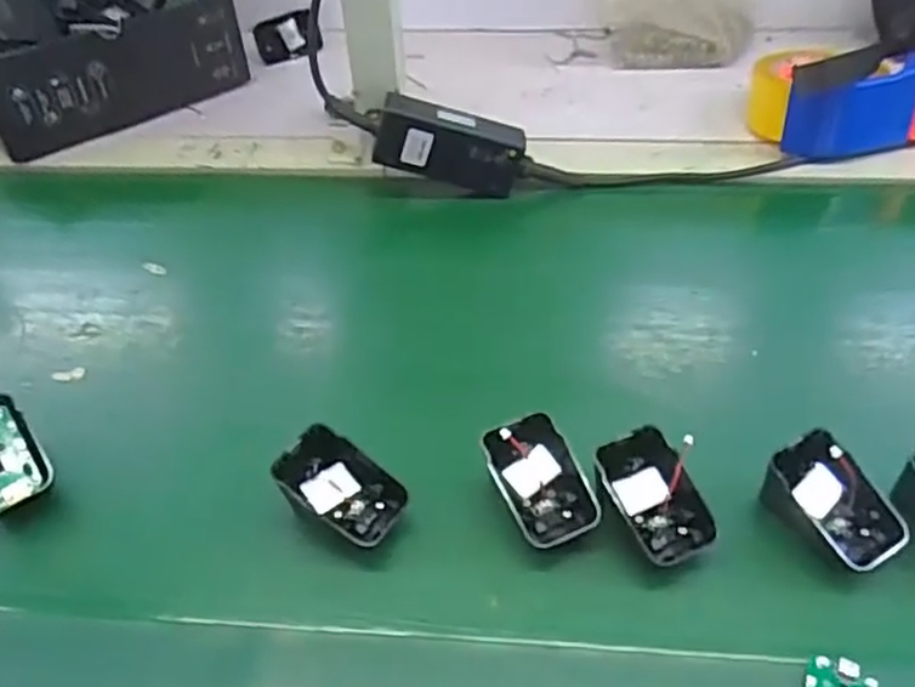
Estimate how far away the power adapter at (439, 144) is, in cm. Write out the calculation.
Endpoints: (378, 126), (520, 167)
True size ≈ 11.7 cm
Size in the image = sqrt((520 - 378)^2 + (167 - 126)^2) = 148 px
Focal length ≈ 790 px
Distance = focal length * true size / size in the image = 790 * 11.7 / 148 = 62.5 cm
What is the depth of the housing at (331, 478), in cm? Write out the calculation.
Endpoints: (283, 451), (390, 530)
True size ≈ 7.1 cm
Size in the image = sqrt((390 - 283)^2 + (530 - 451)^2) = 133 px
Distance = focal length * true size / size in the image = 790 * 7.1 / 133 = 42.2 cm
